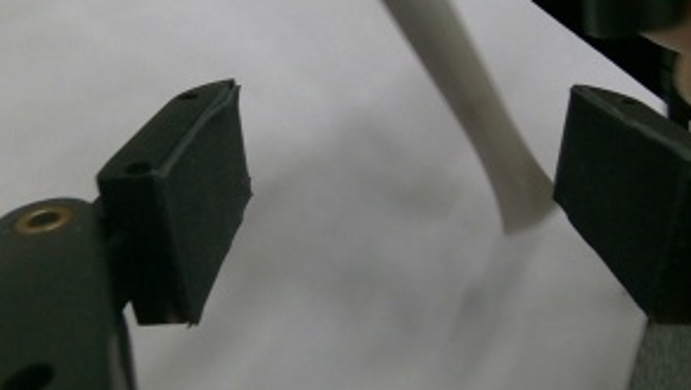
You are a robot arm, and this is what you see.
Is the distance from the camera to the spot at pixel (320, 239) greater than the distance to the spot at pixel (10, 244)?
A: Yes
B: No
A

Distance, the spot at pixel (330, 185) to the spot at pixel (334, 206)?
12 mm

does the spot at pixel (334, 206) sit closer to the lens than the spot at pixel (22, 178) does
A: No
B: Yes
A

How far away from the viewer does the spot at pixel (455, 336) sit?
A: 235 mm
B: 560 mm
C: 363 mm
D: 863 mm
A

